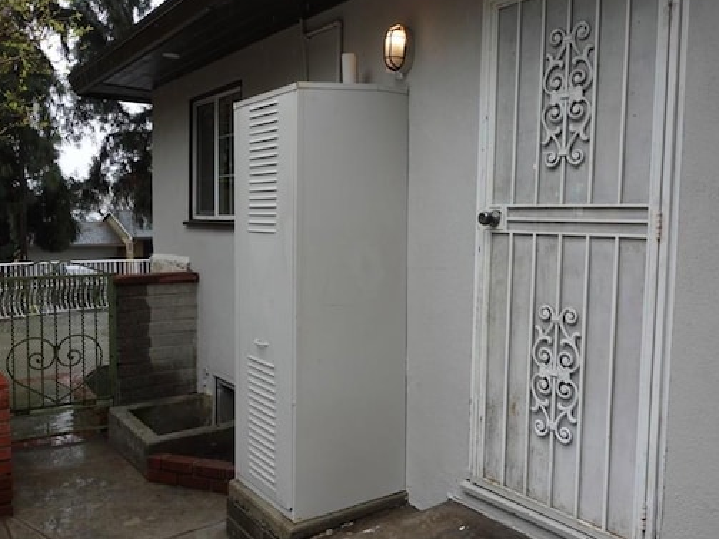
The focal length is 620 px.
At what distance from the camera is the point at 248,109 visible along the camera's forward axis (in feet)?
12.4

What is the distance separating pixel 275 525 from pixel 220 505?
140 centimetres

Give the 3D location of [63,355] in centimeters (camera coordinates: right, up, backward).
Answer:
(-293, -85, -635)

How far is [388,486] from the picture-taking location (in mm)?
3678

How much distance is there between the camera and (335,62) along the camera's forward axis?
4302 mm

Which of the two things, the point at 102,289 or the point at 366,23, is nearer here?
the point at 366,23

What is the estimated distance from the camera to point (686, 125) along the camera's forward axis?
229 cm

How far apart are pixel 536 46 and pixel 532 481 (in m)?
2.07

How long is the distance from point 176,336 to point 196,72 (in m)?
2.76

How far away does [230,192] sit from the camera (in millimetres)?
6119

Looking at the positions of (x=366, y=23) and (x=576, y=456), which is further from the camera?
(x=366, y=23)

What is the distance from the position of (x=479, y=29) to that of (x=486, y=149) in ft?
2.10

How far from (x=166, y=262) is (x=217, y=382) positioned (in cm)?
172

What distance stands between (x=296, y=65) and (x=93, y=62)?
299 cm

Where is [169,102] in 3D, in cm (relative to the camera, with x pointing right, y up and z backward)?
(-214, 189, -715)

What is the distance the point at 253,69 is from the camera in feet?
18.1

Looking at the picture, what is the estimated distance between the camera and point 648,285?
244 centimetres

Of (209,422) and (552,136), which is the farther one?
(209,422)

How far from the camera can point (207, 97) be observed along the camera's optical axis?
6402mm

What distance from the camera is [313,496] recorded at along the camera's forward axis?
3446mm

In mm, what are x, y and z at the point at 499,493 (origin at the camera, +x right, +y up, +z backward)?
(700, -1119, -3095)

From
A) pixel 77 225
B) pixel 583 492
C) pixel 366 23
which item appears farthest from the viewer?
pixel 77 225

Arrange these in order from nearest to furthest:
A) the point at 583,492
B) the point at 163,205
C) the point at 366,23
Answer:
the point at 583,492 < the point at 366,23 < the point at 163,205
